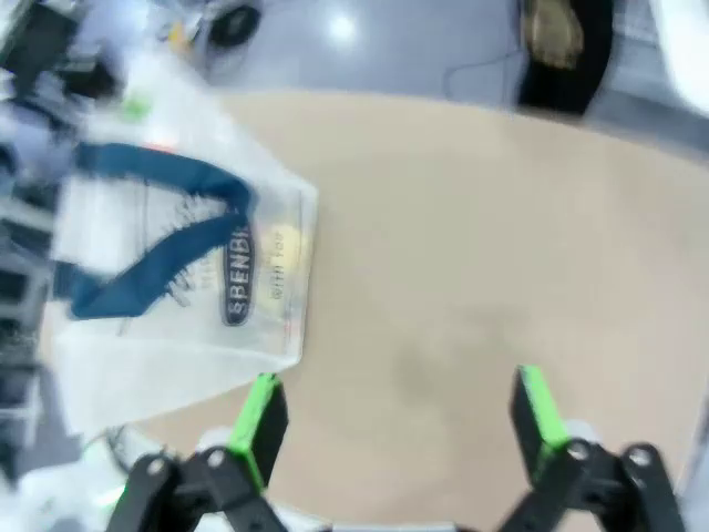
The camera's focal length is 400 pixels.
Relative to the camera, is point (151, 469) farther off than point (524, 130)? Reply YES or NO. NO
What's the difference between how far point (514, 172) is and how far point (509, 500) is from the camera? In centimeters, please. ~8.6 cm
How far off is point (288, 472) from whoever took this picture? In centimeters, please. ~46.2 cm
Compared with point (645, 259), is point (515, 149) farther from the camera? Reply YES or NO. YES
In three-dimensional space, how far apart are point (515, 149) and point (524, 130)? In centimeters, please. ~3.3 cm
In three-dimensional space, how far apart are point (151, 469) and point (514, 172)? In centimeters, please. ~49.8 cm
